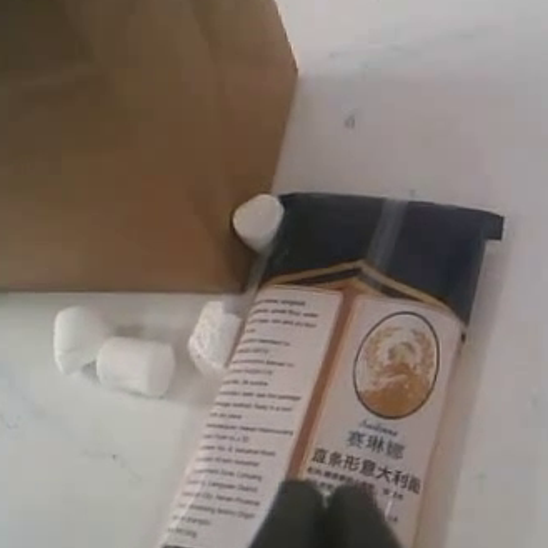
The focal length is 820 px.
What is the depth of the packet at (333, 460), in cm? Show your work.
Physical size ≈ 8.8 cm
Edge pixels: (209, 415), (422, 493)
Apparent size = √((422 - 209)² + (493 - 415)²) = 227 px
Distance = focal length · physical size / apparent size = 820 · 8.8 / 227 = 31.8 cm
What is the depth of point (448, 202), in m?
0.370
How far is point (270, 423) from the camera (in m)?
0.302
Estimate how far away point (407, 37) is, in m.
0.437
